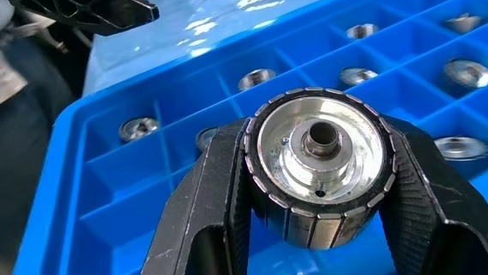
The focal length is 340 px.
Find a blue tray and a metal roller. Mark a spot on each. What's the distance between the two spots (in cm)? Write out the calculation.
Blue tray: at (104, 190), depth ≈ 21.8 cm
Metal roller: at (321, 166), depth ≈ 7.2 cm
Offset in the image plane ≈ 12.7 cm
Depth offset = 21.8 − 7.2 = 14.6 cm
Straight-line distance = √(offset in the image plane² + depth offset²) = √(12.7² + 14.6²) = 19.4 cm
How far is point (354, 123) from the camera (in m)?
0.08
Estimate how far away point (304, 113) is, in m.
0.09
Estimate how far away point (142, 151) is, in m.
0.23
